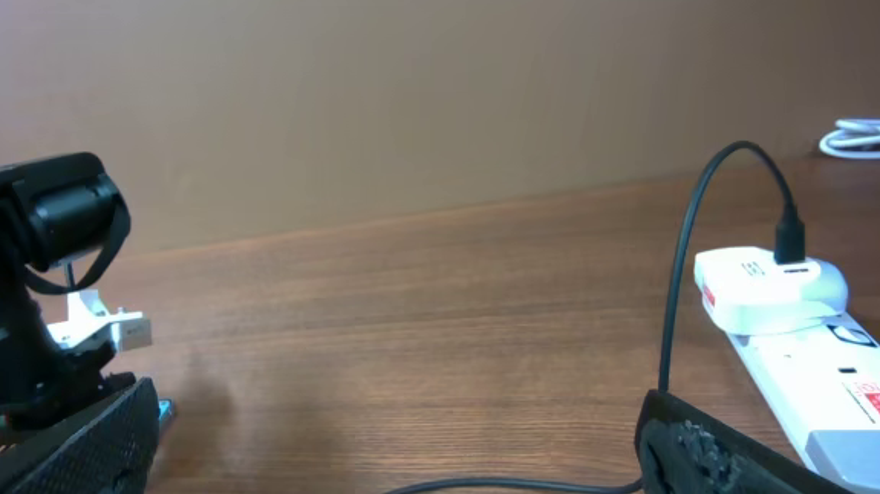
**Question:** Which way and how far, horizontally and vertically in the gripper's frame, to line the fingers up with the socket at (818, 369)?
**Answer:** Right: 227mm; down: 109mm.

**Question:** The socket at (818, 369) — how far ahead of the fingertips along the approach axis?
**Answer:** 141mm.

